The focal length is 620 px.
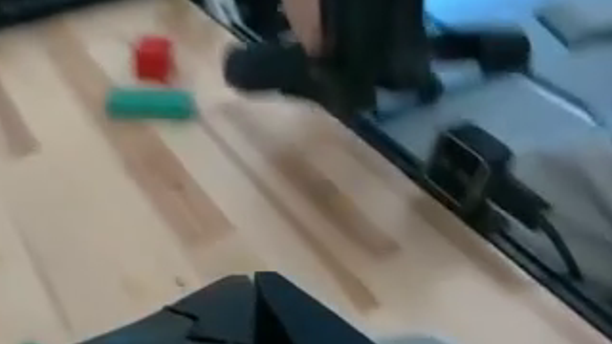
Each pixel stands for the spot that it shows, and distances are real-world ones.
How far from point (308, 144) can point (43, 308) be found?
25.1cm

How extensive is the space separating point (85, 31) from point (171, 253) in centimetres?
32.7

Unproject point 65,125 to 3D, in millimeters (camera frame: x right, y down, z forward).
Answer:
(-204, -40, 503)

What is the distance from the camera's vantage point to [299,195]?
468mm

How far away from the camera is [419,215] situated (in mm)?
467

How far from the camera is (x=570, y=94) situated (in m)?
2.267

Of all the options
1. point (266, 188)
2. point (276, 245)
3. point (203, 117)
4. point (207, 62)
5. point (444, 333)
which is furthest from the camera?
point (207, 62)

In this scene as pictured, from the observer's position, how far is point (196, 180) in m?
0.468

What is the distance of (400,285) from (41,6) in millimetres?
475

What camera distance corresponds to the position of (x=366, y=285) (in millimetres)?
410

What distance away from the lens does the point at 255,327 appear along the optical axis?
3.40 inches

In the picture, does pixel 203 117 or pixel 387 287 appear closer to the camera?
pixel 387 287

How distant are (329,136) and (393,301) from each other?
170 mm

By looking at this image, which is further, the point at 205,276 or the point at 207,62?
the point at 207,62

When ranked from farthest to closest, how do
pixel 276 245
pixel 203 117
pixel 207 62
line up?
pixel 207 62
pixel 203 117
pixel 276 245

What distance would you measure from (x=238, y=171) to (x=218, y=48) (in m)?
0.190

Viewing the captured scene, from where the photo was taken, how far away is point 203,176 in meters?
0.473

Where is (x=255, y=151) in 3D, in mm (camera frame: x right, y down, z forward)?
(-42, -16, 503)

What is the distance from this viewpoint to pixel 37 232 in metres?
0.409

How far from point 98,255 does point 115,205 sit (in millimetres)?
49

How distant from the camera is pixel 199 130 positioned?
51.8cm

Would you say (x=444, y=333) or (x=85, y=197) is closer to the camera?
(x=444, y=333)

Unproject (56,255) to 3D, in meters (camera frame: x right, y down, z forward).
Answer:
(-0.168, 0.056, 0.396)
